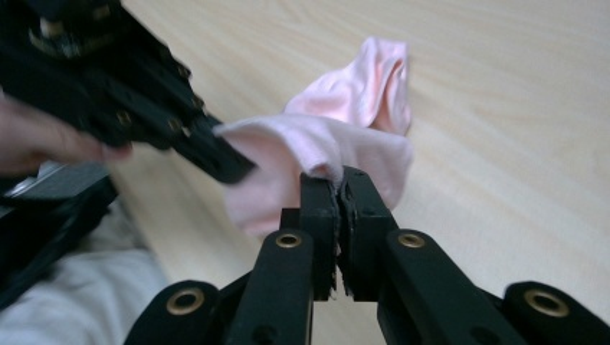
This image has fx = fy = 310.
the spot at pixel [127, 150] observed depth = 14.8 cm.
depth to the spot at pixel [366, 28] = 30.9 cm.
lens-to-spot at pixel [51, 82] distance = 11.2 cm.
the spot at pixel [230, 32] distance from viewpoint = 34.9 cm.
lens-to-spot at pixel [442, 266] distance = 6.1 cm.
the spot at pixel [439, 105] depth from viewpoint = 24.3 cm.
